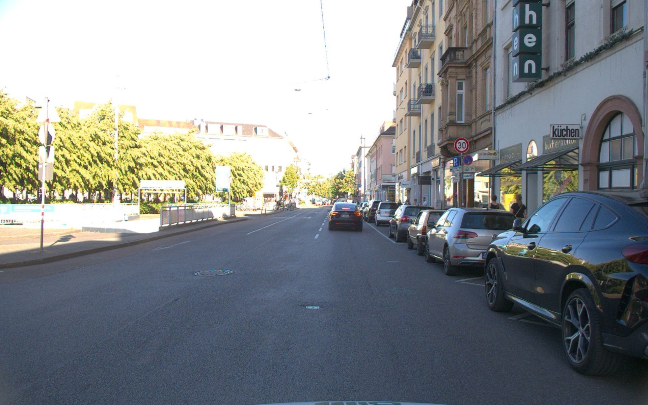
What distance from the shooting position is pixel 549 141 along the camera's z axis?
17900mm

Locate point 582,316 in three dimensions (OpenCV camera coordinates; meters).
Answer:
(2.40, 1.06, 5.18)

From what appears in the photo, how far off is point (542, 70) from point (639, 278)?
14613 mm

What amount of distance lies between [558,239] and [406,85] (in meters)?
52.3

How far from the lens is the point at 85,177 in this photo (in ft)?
132

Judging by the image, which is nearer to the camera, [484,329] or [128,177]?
[484,329]

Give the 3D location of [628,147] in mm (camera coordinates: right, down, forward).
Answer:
(7409, -1227, 13472)

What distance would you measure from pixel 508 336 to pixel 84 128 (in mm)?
41478

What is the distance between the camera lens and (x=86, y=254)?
16.0 metres

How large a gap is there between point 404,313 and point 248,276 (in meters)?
4.08

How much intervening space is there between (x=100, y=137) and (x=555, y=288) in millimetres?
41698

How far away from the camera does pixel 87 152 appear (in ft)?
135

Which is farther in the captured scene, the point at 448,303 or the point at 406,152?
the point at 406,152

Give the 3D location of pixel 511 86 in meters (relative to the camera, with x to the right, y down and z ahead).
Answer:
(7.40, -4.36, 22.09)

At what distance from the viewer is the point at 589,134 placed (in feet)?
49.1

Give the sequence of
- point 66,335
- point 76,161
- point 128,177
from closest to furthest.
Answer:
point 66,335, point 76,161, point 128,177

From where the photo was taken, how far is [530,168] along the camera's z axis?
64.3ft

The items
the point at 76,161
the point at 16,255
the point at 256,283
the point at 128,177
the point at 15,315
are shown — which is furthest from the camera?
the point at 128,177

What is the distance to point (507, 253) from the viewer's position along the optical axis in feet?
24.5

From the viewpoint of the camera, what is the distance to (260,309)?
24.5ft

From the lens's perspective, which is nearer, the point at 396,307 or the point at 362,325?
the point at 362,325

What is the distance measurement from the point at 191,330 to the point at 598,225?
14.7 ft

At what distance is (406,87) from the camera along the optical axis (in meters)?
56.4
